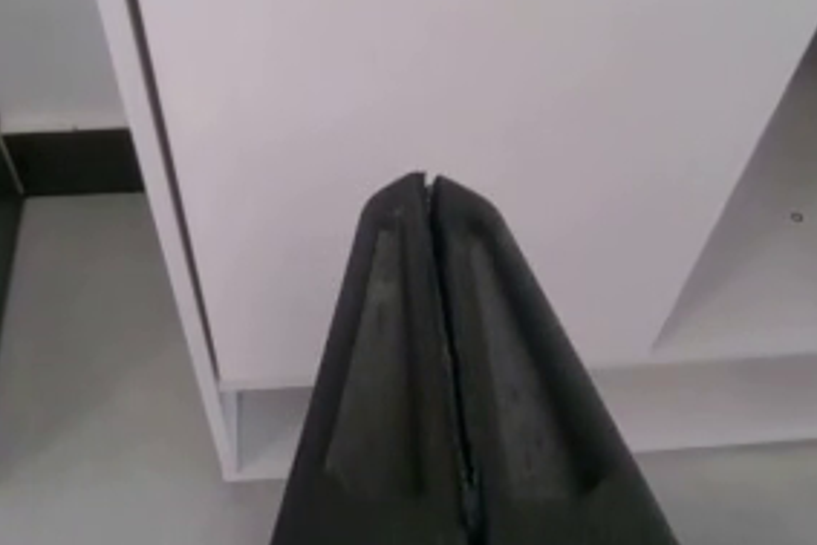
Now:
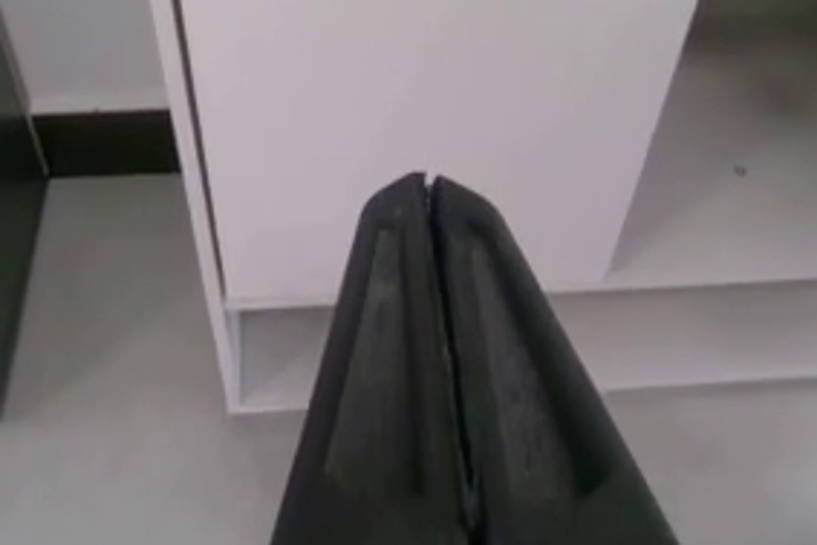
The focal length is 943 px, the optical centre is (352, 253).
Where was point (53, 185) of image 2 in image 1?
[29, 206]
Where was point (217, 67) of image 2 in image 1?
[201, 151]
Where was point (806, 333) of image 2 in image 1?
out of view
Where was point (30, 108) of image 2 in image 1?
[0, 126]
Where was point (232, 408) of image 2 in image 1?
[227, 475]
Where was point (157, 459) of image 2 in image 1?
[144, 532]
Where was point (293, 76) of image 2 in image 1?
[292, 159]
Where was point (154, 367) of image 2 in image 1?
[141, 422]
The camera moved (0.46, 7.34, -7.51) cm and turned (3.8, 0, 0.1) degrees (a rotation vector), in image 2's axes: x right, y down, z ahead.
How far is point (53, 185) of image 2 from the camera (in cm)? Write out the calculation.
Match in image 1: (29, 206)
Lens distortion: small
Corrected for the turn = (29, 206) rotated by (-3.8, 0, -0.1) degrees = (29, 269)
Disparity in y = 269 − 185 = 84 px
Pixels from centre = 269 − 253 = 16 px
Depth = (focal length × move down − pixels from centre × move ahead) ÷ disparity = (943 × 7.34 − 16 × (-7.51)) ÷ 84 = (6921.62 − (-120.16)) ÷ 84 = 7041.78 ÷ 84 = 83.8 cm
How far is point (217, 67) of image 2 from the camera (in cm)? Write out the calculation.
Match in image 1: (201, 151)
Lens distortion: small
Corrected for the turn = (201, 151) rotated by (-3.8, 0, -0.1) degrees = (202, 214)
Disparity in y = 214 − 67 = 147 px
Pixels from centre = 214 − 253 = -39 px
Depth = (focal length × move down − pixels from centre × move ahead) ÷ disparity = (943 × 7.34 − (-39) × (-7.51)) ÷ 147 = (6921.62 − 292.89) ÷ 147 = 6628.73 ÷ 147 = 45.1 cm
